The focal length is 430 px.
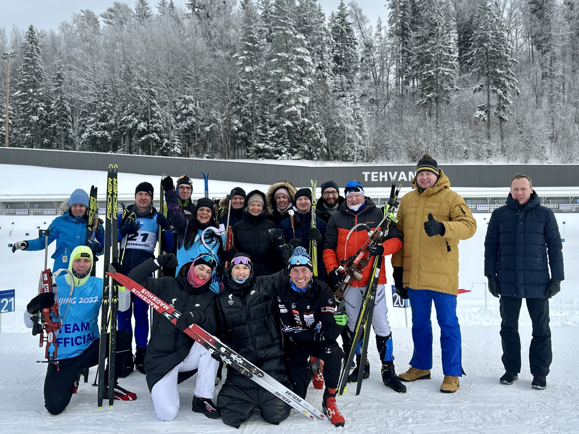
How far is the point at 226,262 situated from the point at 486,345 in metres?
3.05

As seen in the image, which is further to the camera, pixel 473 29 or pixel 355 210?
pixel 473 29

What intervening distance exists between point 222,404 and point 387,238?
1.94 metres

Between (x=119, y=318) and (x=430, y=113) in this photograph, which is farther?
(x=430, y=113)

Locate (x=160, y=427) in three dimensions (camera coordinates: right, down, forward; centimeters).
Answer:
(-90, 147, 302)

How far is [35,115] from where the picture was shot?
115ft

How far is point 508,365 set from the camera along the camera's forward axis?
12.4 ft

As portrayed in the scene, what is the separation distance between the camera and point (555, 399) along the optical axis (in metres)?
3.38

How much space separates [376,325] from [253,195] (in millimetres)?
1663

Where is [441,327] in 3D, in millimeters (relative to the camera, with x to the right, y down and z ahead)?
(1307, 950, 3727)

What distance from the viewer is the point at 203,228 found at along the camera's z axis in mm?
4062

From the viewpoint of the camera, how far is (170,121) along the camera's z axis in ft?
110

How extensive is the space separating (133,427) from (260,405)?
0.89 meters

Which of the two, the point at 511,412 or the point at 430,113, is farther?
the point at 430,113

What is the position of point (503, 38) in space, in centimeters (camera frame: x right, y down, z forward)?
(1697, -1418, 3431)

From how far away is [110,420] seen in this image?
312cm

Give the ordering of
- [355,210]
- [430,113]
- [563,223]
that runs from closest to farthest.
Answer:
[355,210]
[563,223]
[430,113]

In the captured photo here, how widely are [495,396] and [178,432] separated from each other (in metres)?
2.48

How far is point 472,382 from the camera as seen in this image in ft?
12.5

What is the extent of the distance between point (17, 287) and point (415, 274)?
7172mm

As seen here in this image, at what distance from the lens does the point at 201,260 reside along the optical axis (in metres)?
3.33

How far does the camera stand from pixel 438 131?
1304 inches

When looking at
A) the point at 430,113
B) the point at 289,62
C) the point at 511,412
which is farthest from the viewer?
the point at 430,113
